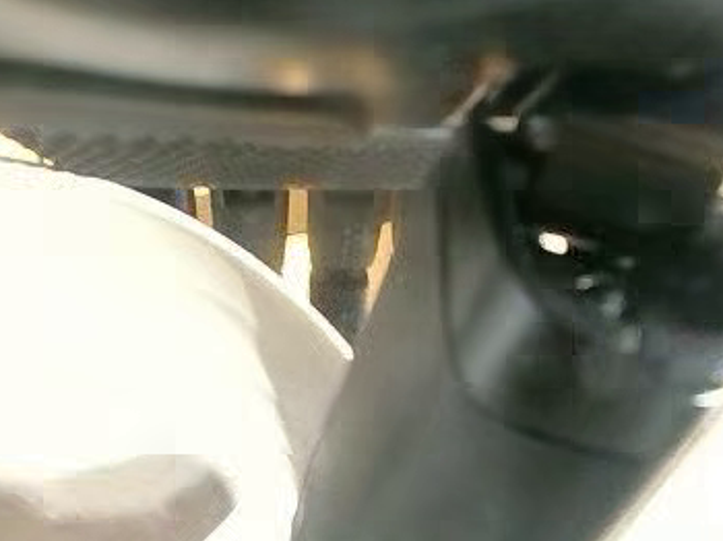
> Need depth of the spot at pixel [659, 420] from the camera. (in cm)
4.6 centimetres
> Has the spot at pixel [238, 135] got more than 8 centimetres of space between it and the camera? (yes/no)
no
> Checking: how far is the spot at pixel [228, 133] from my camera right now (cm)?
5.6 centimetres
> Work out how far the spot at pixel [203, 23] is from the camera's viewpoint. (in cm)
4.7 centimetres
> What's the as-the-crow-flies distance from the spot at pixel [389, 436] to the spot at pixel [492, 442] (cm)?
1.2 centimetres
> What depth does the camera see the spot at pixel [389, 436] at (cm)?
6.1 centimetres
